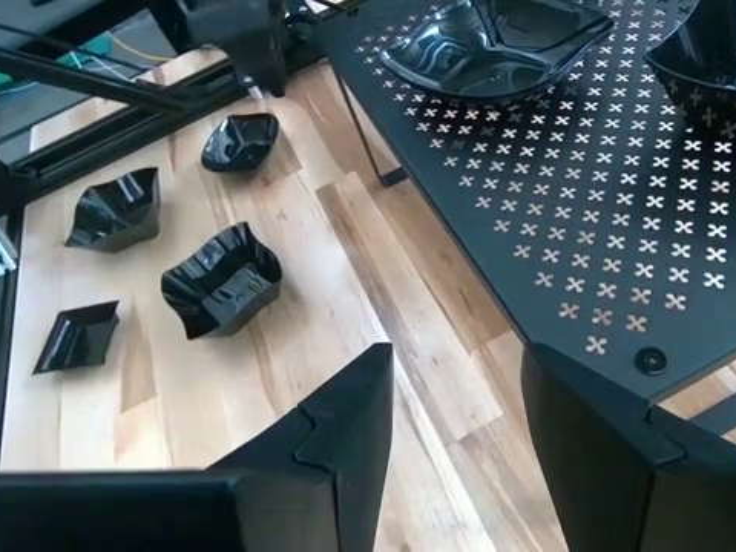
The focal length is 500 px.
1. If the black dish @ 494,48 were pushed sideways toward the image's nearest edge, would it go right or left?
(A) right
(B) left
A
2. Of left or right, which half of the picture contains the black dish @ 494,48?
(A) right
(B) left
A
